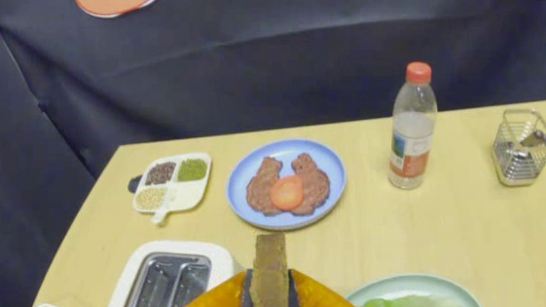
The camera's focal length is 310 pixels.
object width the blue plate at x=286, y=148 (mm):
203
